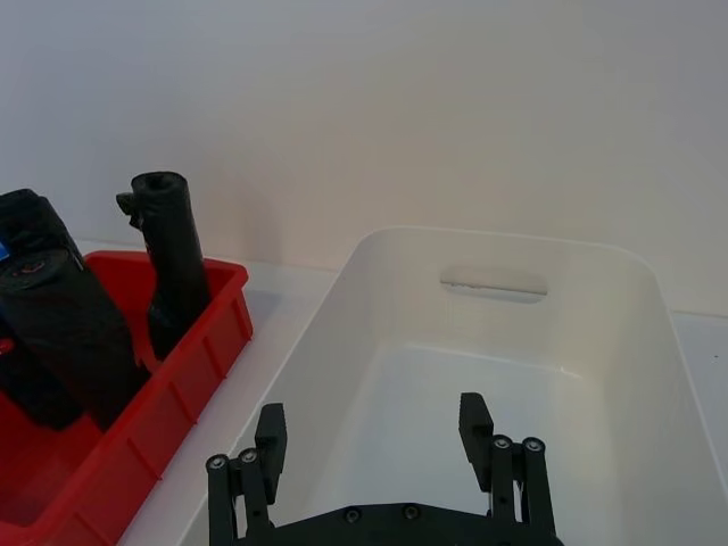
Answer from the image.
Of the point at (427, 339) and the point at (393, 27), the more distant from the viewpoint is the point at (427, 339).
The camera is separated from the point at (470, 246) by thirty-four centimetres.
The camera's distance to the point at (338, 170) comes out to forty-three centimetres.
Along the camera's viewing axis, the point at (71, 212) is fifty-nine centimetres out.
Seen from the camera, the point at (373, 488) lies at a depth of thirty centimetres.
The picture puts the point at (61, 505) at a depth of twenty-four centimetres.
